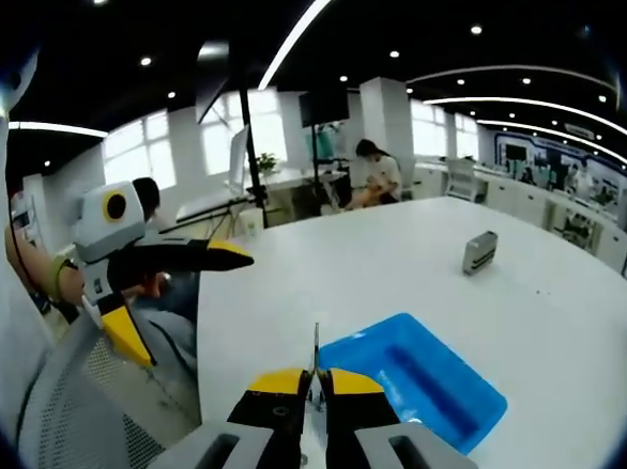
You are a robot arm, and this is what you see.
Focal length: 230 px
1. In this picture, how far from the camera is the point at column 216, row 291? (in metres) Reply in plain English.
In camera coordinates, the point at column 216, row 291 has a depth of 0.412 metres.
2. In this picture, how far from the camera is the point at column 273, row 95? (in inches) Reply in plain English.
Relative to the camera, the point at column 273, row 95 sits at a depth of 146.4 inches.
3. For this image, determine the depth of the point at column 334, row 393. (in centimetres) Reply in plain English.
The distance from the camera to the point at column 334, row 393 is 7.2 centimetres.
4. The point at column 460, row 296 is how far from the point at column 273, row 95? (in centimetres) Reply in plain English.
Measured in 3D, the distance from the point at column 273, row 95 to the point at column 460, row 296 is 452.8 centimetres.
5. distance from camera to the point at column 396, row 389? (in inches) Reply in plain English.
The range from the camera to the point at column 396, row 389 is 7.3 inches.
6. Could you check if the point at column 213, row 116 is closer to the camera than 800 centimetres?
Yes
